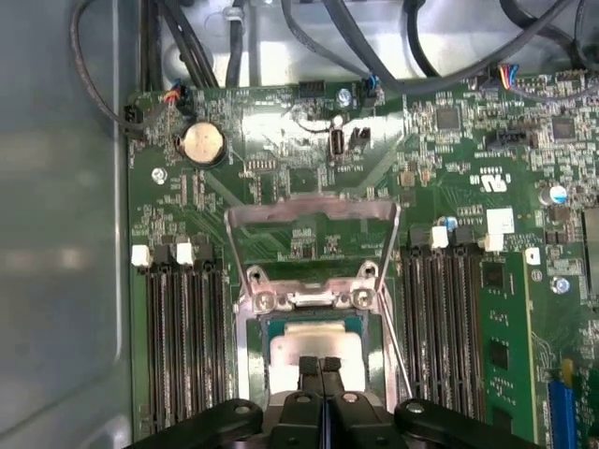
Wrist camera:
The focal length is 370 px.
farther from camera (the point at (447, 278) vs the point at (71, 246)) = point at (447, 278)
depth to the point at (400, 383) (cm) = 17.7
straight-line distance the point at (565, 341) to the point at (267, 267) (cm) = 14.9
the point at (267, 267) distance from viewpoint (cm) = 18.2
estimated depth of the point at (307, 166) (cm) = 18.5
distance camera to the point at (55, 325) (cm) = 13.2
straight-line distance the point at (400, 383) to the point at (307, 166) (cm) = 11.4
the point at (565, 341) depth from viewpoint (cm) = 17.8
